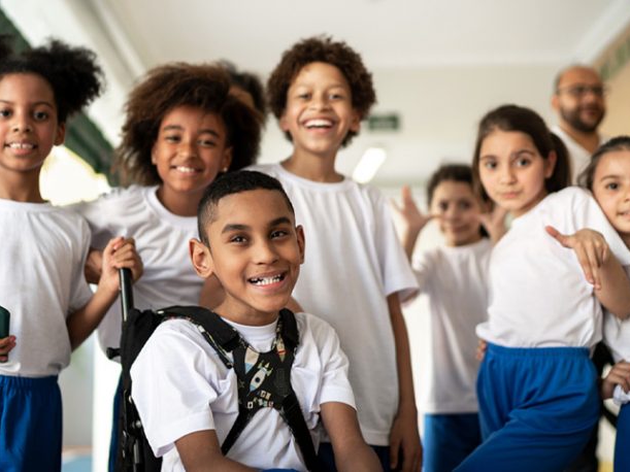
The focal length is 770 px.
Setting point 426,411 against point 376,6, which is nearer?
point 426,411

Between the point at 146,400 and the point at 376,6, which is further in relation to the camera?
the point at 376,6

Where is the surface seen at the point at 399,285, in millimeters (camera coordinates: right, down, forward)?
(243, 144, 2223)

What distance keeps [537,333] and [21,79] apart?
163 cm

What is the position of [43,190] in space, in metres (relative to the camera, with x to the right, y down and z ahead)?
(-1.31, -0.22, 3.68)

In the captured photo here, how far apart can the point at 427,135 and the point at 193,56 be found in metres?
2.09

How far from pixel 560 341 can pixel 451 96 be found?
4654 mm

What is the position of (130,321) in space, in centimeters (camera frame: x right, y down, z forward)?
(-41, 19, 168)

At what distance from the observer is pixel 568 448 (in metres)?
2.14

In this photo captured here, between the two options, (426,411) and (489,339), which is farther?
(426,411)

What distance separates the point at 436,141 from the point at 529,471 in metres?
4.88

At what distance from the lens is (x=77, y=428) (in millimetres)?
4861

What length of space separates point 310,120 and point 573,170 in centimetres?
152

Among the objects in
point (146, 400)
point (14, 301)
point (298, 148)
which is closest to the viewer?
point (146, 400)

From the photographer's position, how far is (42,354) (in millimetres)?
1961

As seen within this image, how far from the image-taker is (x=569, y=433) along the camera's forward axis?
2142mm

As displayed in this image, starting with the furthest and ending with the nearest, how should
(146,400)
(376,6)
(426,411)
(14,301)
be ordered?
(376,6), (426,411), (14,301), (146,400)

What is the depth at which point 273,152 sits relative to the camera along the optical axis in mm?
7187

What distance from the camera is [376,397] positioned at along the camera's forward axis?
2.09m

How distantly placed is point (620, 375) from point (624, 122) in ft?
11.3

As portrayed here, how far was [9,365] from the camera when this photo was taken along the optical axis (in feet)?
6.23

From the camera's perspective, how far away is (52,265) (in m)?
2.02

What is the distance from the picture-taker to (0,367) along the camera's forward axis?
1886 millimetres
